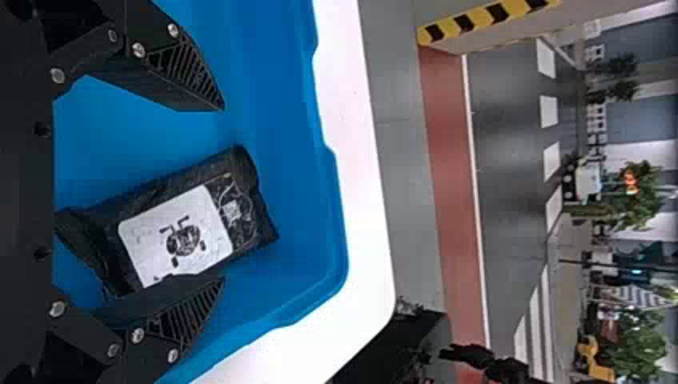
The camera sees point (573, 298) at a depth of 7.877 m.
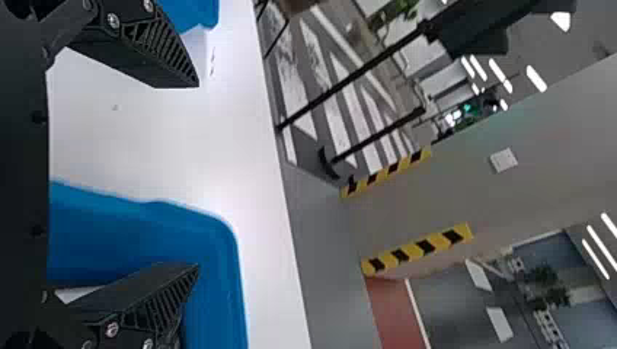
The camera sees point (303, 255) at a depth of 1.842 m.
